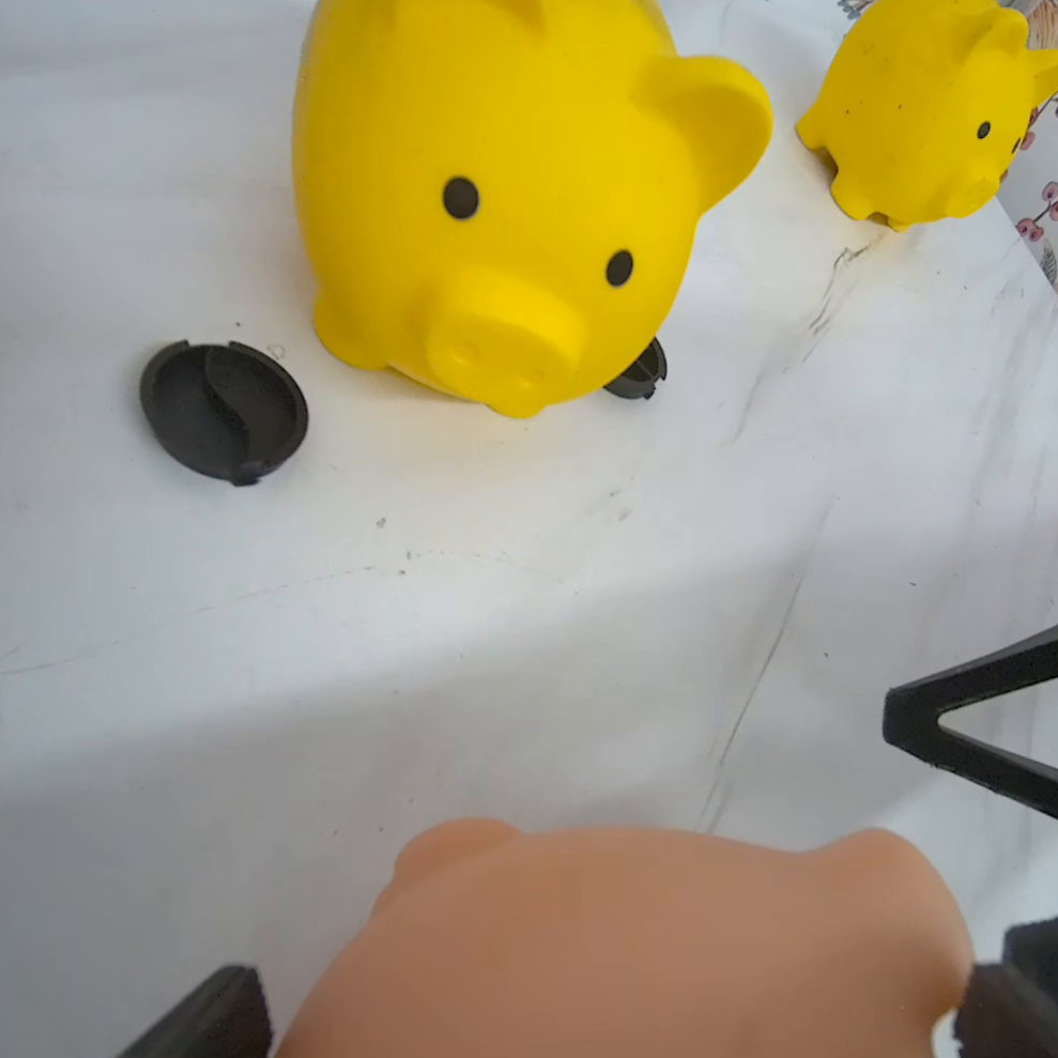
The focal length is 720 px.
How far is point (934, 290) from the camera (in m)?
0.446
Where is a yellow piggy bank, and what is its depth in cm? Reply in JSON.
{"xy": [515, 146], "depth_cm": 14.0}
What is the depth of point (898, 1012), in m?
0.085
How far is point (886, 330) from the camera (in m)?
0.389
